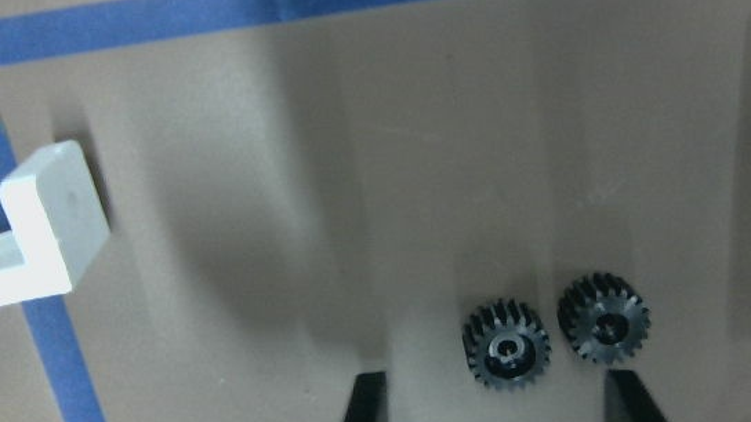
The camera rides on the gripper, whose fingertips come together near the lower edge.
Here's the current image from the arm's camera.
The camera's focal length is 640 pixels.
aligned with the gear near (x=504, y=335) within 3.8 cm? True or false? True
